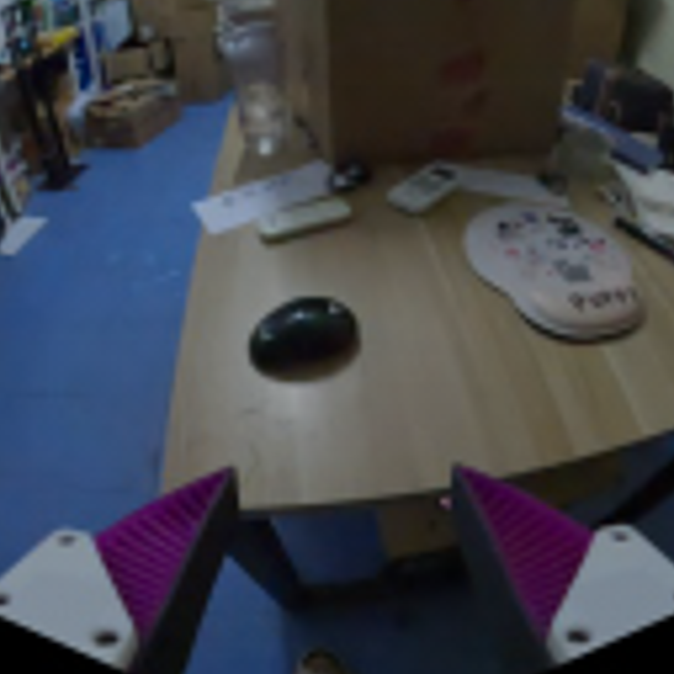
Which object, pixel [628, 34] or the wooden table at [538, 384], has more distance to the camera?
Pixel [628, 34].
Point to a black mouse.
[299, 331]
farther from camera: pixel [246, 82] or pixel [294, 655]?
Pixel [294, 655].
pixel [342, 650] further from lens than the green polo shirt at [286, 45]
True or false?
No green polo shirt in view, so I can't say.
